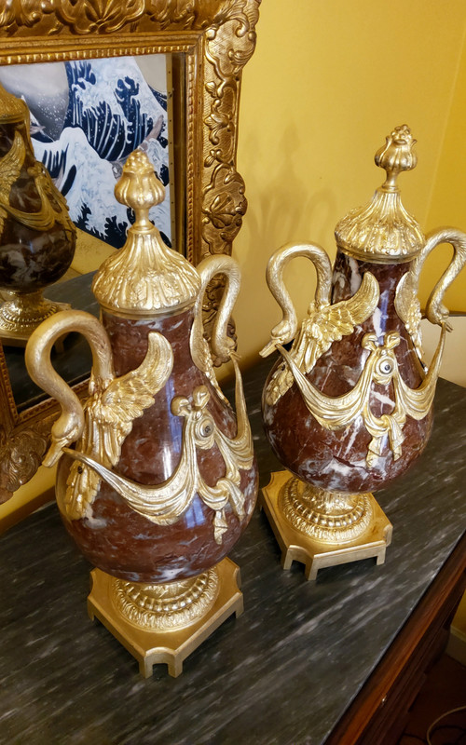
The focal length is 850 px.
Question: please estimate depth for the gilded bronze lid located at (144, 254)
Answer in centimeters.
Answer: 65.5 centimeters

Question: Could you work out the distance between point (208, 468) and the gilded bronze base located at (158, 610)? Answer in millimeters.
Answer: 188 millimeters

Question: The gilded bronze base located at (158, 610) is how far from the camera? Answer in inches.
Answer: 32.4 inches

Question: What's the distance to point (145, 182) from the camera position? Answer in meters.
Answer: 0.640 meters

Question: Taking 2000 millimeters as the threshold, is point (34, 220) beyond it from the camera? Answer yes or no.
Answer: No

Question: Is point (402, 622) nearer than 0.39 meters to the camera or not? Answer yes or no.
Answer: No

